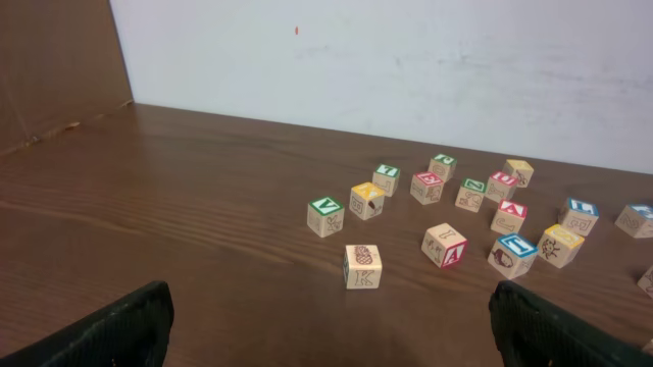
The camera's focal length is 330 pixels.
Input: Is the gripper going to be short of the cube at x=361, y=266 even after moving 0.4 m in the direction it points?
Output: no
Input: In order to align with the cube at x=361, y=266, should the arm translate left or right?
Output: right
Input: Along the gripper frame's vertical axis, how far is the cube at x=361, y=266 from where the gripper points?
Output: down by 0.123 m
